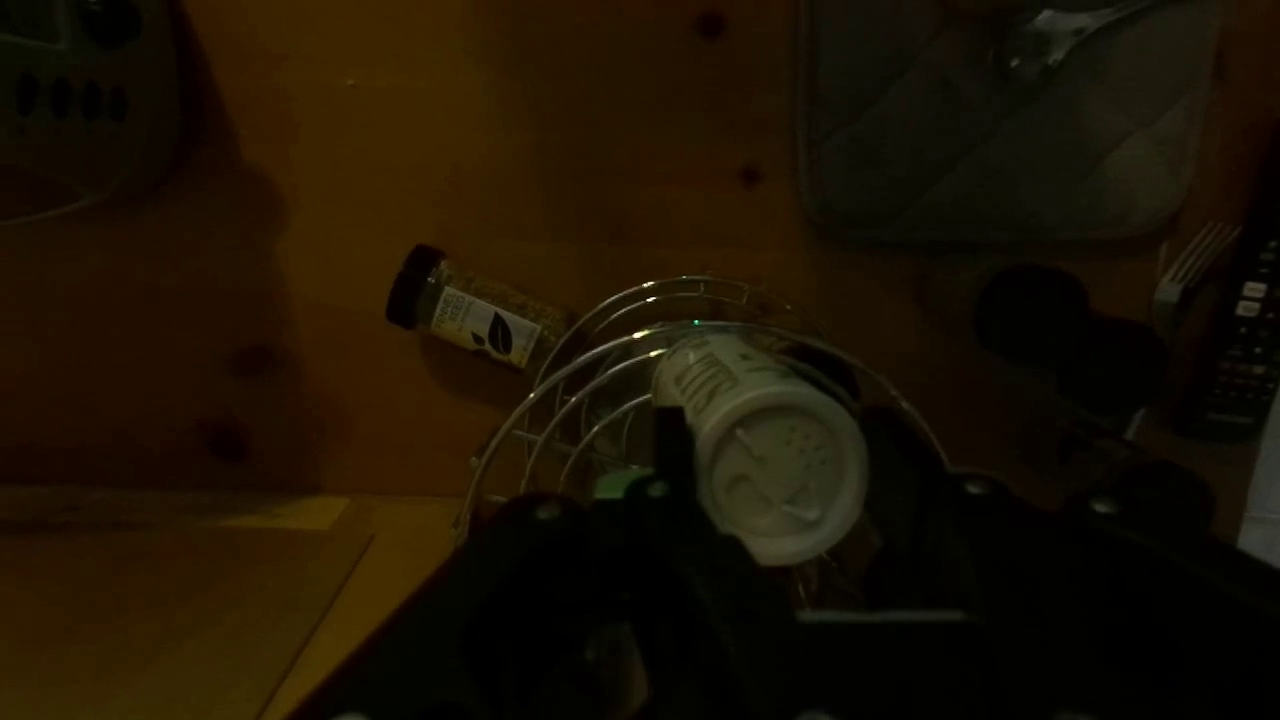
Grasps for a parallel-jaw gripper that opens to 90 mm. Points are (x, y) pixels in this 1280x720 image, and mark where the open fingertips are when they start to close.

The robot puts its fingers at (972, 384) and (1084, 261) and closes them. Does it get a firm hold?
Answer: Yes

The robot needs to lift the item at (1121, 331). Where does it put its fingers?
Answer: [[1038, 240], [1070, 413]]

